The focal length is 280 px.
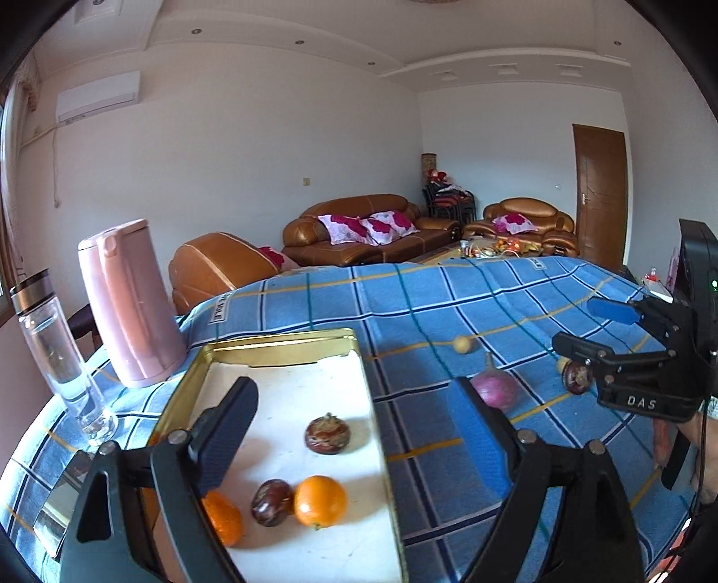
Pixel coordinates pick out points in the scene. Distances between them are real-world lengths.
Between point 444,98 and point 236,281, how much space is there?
445.8 centimetres

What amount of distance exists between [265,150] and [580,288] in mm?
2745

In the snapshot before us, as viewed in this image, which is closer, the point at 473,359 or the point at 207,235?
the point at 473,359

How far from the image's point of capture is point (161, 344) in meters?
0.325

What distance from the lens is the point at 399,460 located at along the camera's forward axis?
0.671 ft

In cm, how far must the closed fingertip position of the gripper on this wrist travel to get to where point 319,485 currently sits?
8.9

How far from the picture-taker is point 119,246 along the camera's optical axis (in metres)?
0.218

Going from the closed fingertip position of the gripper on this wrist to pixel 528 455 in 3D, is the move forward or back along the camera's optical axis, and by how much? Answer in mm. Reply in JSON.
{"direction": "back", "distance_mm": 68}

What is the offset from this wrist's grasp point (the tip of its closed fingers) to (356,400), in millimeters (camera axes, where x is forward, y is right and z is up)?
(140, 6, -62)

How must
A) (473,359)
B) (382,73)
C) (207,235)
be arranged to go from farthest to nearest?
(382,73) > (207,235) > (473,359)

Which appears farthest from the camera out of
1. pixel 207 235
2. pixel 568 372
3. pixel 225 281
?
pixel 207 235

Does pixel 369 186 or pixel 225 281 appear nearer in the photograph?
pixel 225 281

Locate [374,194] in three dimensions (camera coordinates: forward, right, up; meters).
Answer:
(3.456, 0.316, 1.506)

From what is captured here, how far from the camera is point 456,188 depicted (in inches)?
140.32

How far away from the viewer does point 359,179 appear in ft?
10.594

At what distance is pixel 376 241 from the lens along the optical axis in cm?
254.4

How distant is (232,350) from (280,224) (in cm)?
256.8

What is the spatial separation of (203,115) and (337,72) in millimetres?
1856

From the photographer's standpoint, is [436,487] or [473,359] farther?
[473,359]

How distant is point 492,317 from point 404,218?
2.916 meters

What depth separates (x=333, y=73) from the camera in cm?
247.5

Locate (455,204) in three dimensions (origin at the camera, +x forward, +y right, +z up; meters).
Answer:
(3.488, 1.473, 1.441)

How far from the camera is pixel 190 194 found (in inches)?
76.11

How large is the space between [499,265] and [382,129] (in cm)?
371.5

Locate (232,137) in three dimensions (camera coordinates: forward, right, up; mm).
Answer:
(2022, -1097, 1573)

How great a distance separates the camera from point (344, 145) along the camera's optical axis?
9.613ft

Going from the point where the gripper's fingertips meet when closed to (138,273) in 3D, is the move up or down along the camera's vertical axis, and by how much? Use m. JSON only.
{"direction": "up", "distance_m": 0.078}
